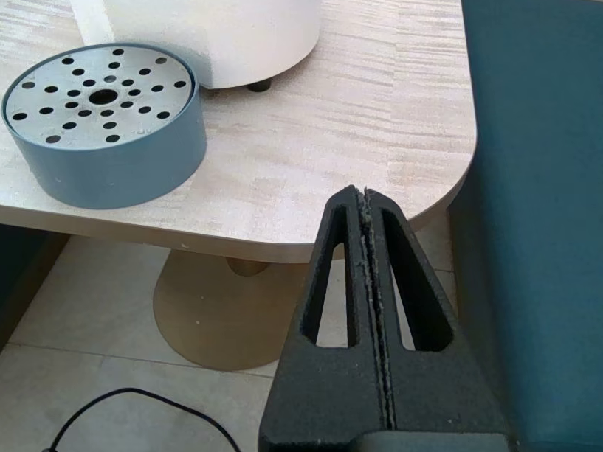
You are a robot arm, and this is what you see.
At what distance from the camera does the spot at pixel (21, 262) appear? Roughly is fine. 42 inches
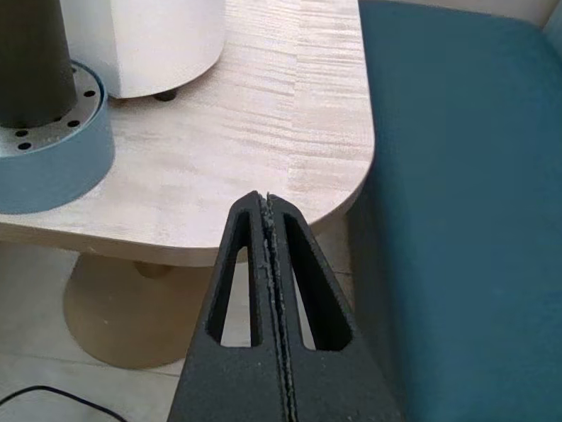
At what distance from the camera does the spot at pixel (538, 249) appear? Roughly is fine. 29 inches
